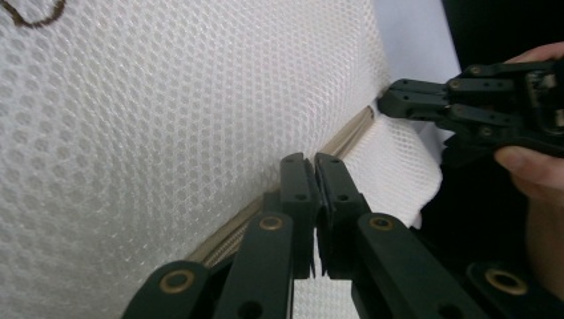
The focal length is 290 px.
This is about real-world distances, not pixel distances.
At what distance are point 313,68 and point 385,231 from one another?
0.361ft

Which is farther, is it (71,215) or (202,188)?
(202,188)

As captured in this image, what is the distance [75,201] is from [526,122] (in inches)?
9.57

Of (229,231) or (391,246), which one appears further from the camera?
(229,231)

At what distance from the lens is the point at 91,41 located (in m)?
0.086

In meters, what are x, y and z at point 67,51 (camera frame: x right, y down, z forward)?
(-0.062, -0.031, 0.082)

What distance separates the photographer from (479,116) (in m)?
0.186

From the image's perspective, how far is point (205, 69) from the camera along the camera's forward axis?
0.371ft

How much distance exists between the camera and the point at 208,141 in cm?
11.0

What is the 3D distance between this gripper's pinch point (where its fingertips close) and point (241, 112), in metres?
0.039

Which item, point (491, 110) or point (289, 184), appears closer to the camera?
point (289, 184)

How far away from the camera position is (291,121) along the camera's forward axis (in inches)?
5.46

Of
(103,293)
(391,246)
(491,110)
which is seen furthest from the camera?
(491,110)

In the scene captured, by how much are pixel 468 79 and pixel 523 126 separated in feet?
0.149

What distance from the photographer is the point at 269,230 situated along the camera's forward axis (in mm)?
68

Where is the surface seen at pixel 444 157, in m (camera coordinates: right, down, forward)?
(0.168, -0.002, 0.296)

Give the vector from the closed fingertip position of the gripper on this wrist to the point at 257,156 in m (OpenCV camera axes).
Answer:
(-0.020, -0.009, 0.011)

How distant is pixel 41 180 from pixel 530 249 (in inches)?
16.12

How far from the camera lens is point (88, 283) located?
0.083m

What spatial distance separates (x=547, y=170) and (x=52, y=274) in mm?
254

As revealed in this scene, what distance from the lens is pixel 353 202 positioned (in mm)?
78

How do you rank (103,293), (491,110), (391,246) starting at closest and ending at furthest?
(391,246) < (103,293) < (491,110)

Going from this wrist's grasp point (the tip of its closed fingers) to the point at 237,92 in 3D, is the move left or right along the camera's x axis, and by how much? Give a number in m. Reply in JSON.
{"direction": "left", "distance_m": 0.029}

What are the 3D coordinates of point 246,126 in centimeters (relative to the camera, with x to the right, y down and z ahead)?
(-1.5, -1.4, 12.3)

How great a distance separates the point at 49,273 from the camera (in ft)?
0.251

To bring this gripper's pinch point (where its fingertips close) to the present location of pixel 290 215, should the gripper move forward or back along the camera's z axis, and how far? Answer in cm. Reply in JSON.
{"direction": "back", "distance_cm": 3.5}

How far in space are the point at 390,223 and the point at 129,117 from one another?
84 mm
